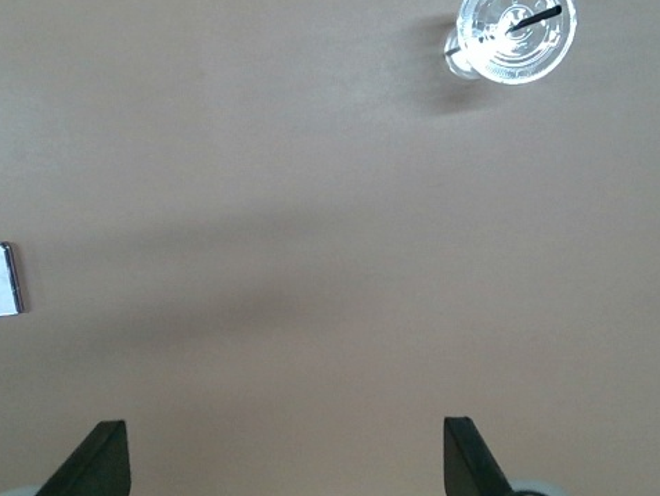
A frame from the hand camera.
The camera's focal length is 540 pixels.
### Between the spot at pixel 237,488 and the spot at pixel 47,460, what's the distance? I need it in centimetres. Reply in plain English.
Just about 24.3 cm.

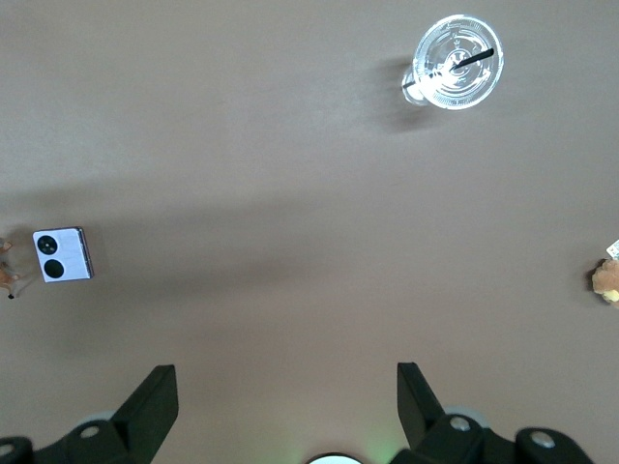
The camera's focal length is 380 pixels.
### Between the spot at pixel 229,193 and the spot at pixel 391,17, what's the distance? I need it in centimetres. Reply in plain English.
Just about 34.5 cm.

